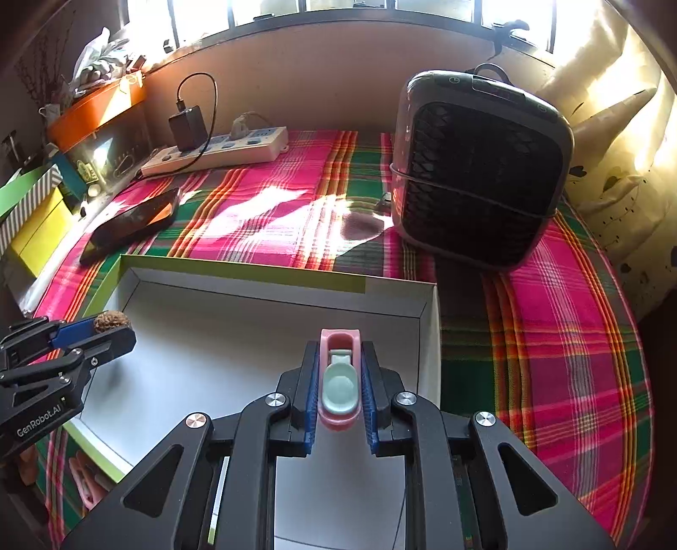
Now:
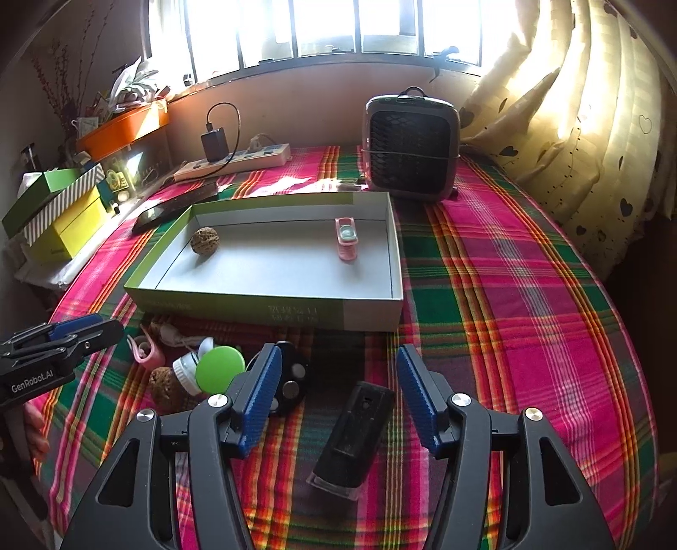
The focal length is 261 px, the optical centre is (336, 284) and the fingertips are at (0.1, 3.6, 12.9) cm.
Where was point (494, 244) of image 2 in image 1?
[567, 369]
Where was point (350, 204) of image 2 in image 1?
[359, 293]
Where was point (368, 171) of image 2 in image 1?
[399, 202]
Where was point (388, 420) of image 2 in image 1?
out of view
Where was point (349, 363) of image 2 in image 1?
out of view
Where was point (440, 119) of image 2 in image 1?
[545, 140]
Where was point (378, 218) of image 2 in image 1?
[406, 315]
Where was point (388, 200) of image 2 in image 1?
[432, 299]
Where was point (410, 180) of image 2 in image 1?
[469, 238]
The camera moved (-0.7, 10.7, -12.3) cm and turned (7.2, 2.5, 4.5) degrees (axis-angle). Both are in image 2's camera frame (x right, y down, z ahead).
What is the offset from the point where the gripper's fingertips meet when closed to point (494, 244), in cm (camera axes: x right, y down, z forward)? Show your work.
Same point in image 1: (567, 369)
Lens distortion: too large to triangulate
Depth by eye ≈ 24.6 cm
Right of the camera ≈ 17.3 cm
Down from the camera ≈ -4.3 cm
From the fingertips = (right, down, depth) - fingertips = (17.3, -4.3, 24.6) - (0.1, 3.6, 12.9) = (17.2, -7.9, 11.7) cm
Between the fingers? no
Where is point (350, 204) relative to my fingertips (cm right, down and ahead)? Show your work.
Same point in image 1: (359, 293)
Lens distortion: small
Without the rotation = (359, 293) rotated by (-7.2, -2.5, -4.5) degrees = (350, 325)
Disparity in y = 325 - 204 = 121 px
Pixels from centre = 325 - 284 = 41 px
Depth = (focal length × move down - pixels from centre × move ahead) / disparity = (261 × 10.7 - 41 × (-12.3)) / 121 = (2792.7 - (-504.3)) / 121 = 3297 / 121 = 27.2 cm
Right of the camera ≈ 1.5 cm
Down from the camera ≈ -8.6 cm
From the fingertips = (right, down, depth) - fingertips = (1.5, -8.6, 27.2) - (0.1, 3.6, 12.9) = (1.4, -12.2, 14.3) cm
Between the fingers? no
